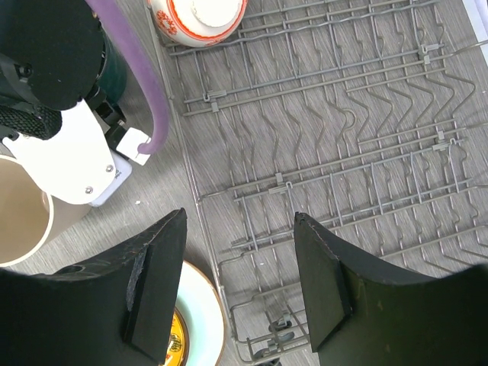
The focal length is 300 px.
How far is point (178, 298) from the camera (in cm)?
34.3
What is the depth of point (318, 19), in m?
0.380
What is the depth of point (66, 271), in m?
0.073
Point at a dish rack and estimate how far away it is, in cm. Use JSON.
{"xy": [329, 112], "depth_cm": 38.9}
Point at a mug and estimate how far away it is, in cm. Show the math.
Pixel: (195, 23)
Edge pixels: (157, 23), (239, 23)
Size in pixels = 239 - 157 = 82 px
Physical size ≈ 8.6 cm
Distance = focal length * physical size / size in pixels = 300 * 8.6 / 82 = 31.5 cm
